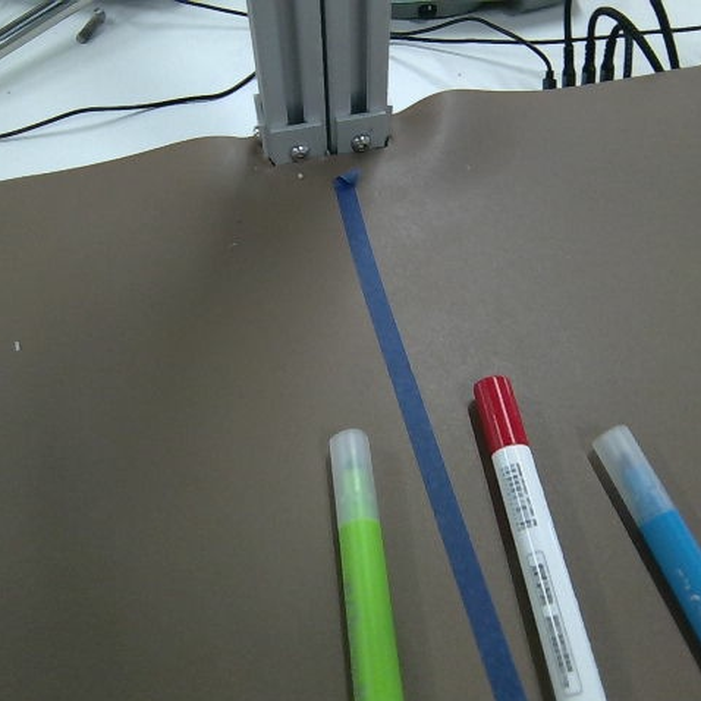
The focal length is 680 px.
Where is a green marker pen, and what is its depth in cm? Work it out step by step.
Location: (368, 612)
Edge pixels: (342, 570), (384, 565)
Apparent size = √((384 - 342)² + (570 - 565)²) = 42 px
Actual size ≈ 1.5 cm
Depth = focal length × actual size / apparent size = 680 × 1.5 / 42 = 24.3 cm
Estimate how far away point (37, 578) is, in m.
0.245
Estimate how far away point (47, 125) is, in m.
0.546
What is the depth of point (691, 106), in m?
0.386
